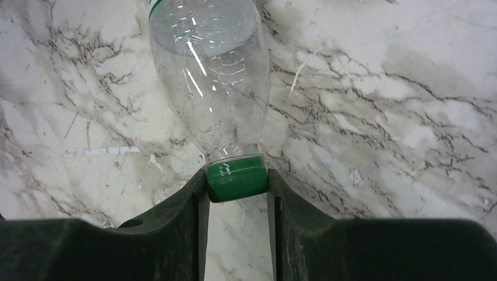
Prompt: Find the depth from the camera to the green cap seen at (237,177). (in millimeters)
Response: Around 117 mm

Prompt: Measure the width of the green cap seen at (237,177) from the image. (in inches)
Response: Around 0.7 in

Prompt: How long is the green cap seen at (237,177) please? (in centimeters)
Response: Around 2.8 cm

